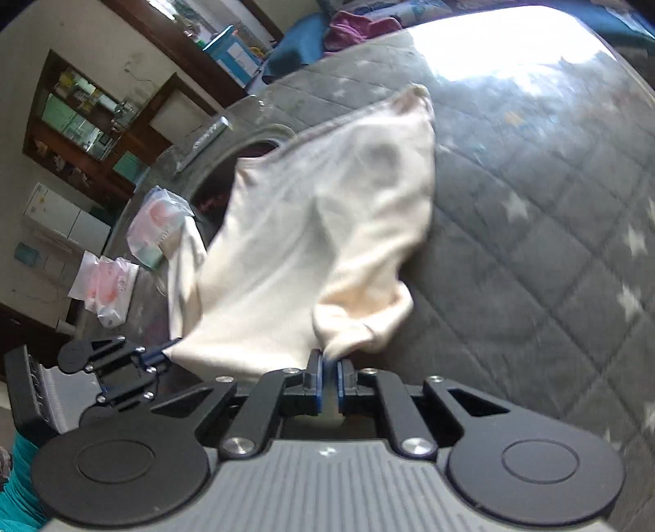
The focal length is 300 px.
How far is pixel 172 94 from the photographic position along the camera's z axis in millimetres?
1963

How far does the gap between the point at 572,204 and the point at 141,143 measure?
7.546 ft

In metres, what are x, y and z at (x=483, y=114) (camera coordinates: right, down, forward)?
(0.160, -0.178, 0.252)

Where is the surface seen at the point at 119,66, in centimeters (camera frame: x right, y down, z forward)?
(-179.0, -186.5, 161.5)

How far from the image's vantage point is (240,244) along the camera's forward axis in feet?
1.10

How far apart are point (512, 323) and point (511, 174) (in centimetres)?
13.1

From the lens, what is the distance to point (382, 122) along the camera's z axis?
0.28 meters

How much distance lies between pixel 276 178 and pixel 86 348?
0.997ft

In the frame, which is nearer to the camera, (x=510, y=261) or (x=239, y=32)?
(x=510, y=261)

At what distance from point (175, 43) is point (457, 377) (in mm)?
2718

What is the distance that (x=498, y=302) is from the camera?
0.619ft

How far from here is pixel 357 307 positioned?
0.19 meters

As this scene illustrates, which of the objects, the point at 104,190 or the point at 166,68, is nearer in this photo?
the point at 166,68

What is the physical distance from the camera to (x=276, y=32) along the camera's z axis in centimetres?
149.2

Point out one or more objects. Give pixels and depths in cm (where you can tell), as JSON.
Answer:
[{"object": "table cover", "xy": [532, 246], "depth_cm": 18.8}, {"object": "garment", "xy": [319, 213]}]

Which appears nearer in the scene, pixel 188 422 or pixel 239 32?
pixel 188 422

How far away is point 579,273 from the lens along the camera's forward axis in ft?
0.53

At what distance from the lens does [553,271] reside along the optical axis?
0.17 meters
